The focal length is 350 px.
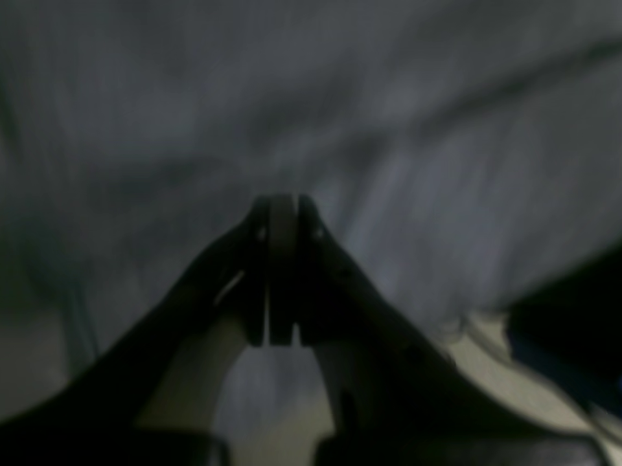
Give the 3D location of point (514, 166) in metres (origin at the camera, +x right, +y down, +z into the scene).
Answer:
(0.090, -0.030, 0.165)

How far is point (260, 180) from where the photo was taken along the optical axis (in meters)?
0.153

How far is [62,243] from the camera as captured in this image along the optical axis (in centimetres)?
14.2

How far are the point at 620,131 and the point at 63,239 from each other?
0.826 feet

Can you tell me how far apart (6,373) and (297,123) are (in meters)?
0.165

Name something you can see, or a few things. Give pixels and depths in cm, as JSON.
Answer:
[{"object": "grey cloth", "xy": [313, 98], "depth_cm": 15.4}]

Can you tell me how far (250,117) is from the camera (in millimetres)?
151

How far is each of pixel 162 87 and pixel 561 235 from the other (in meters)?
0.188

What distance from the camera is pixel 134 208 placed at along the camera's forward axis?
0.479 feet

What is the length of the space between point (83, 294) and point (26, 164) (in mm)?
60

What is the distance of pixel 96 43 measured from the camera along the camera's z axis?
0.139 metres

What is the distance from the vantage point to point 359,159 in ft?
0.519

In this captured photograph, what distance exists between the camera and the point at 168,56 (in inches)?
5.67

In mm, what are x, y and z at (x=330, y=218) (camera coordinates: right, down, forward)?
(8, -6, 157)

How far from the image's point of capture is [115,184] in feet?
0.473
